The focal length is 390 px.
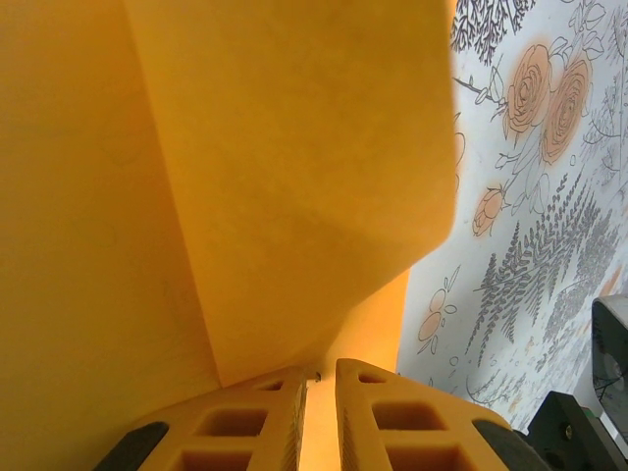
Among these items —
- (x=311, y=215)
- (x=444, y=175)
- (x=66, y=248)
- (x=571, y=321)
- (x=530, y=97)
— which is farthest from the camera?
(x=571, y=321)

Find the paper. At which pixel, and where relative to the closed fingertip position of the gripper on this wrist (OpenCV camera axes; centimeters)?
(295,147), offset (-0.4, -5.0, -2.9)

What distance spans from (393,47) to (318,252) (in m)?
0.04

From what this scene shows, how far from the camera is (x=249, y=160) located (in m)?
0.06

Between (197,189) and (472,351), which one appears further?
(472,351)

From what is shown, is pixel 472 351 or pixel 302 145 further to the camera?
pixel 472 351

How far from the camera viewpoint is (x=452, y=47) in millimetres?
88

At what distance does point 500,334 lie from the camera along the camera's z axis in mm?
195

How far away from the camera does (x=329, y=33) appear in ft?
0.20

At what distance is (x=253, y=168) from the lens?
0.201ft

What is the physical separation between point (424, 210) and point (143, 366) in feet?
0.23

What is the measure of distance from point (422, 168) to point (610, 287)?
445 mm

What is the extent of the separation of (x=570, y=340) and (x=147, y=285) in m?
0.41

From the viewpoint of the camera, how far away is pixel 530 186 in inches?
5.93

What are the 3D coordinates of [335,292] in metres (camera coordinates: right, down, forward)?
(0.005, 0.012, 0.083)

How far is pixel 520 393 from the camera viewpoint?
28.9 centimetres

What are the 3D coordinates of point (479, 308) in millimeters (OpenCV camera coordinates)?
(71, 30, 160)

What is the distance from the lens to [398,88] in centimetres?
7.6
